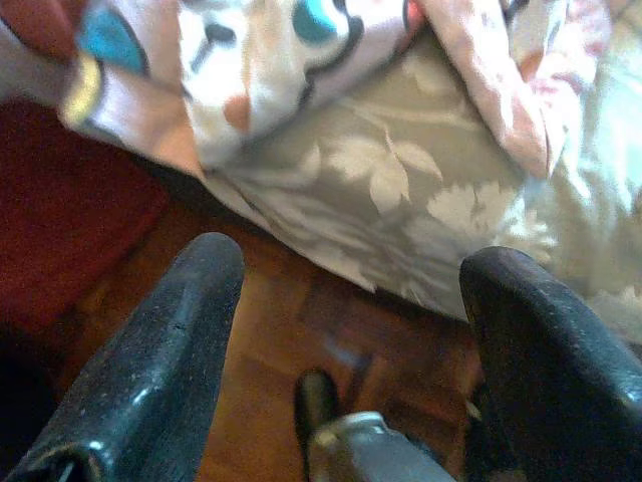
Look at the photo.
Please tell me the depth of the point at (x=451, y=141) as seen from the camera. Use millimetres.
288 millimetres

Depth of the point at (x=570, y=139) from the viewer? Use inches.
11.5 inches

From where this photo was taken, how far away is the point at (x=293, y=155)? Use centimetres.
30.9 centimetres

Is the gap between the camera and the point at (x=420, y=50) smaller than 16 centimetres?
no

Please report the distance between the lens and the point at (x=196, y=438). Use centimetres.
7.0 centimetres

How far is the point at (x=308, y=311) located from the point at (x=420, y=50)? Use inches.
18.3 inches

